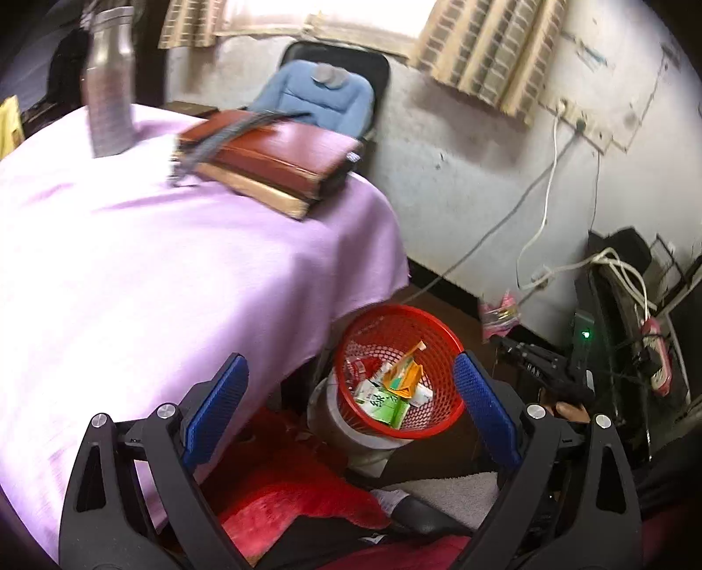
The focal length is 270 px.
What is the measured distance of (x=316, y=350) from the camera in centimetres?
21.1

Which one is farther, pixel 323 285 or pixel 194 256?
pixel 323 285

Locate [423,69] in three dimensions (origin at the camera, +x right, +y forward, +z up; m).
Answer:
(0.209, 0.596, 0.624)

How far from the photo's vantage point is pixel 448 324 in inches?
45.39

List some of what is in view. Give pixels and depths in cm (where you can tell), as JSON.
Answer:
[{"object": "bin", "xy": [399, 368], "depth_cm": 40.6}, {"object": "pink wrapper", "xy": [498, 316]}]

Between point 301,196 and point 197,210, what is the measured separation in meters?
0.08

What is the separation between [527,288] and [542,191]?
1.418 ft

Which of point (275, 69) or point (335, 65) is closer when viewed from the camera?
point (335, 65)

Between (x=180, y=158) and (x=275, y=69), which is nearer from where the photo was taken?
(x=180, y=158)

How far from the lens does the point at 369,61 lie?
2.284 ft

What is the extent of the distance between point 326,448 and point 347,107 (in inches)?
37.00

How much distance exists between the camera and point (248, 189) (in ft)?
0.61

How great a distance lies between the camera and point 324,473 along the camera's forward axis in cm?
25.7

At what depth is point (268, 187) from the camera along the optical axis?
0.18 metres

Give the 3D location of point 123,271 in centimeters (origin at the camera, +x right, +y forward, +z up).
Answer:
(-14.9, 12.9, 0.6)

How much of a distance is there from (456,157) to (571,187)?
1.443 feet

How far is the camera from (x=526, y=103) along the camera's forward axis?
494 millimetres

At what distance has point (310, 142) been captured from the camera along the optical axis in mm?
190
